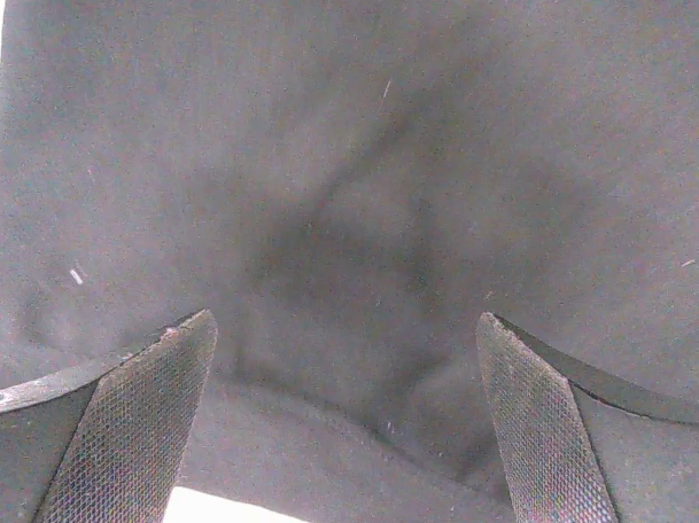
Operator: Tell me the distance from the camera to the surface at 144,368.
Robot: 102mm
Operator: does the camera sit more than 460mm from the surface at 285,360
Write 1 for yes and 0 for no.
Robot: 0
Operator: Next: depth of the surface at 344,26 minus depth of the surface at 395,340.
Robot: -44mm
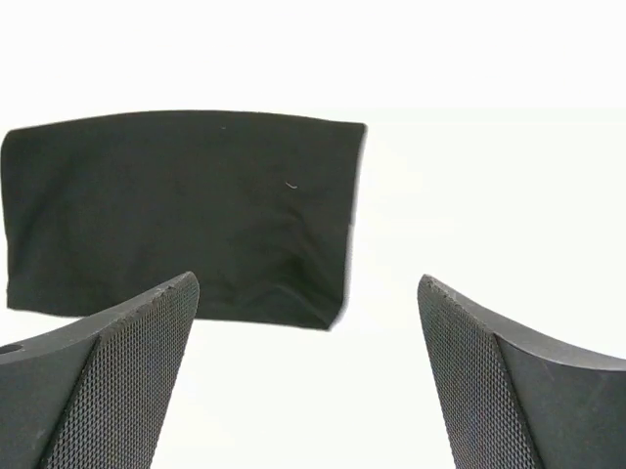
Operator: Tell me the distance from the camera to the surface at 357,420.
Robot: 369mm
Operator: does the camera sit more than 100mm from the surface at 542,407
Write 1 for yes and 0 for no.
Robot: 0
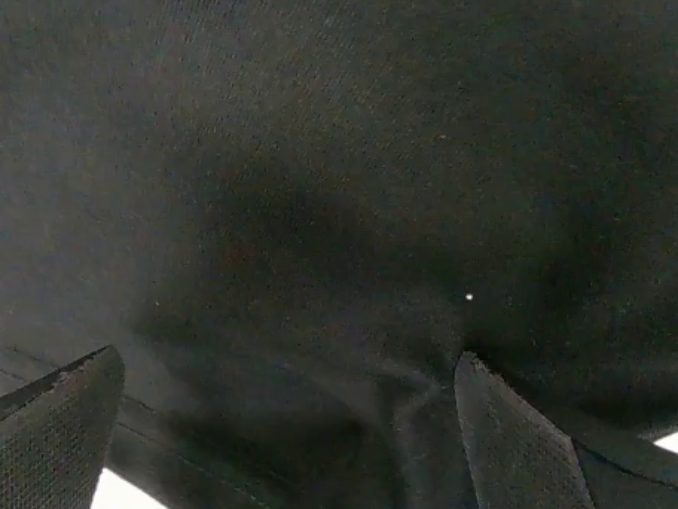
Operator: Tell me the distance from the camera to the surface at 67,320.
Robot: 160mm
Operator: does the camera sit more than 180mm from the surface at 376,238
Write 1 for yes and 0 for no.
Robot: 0
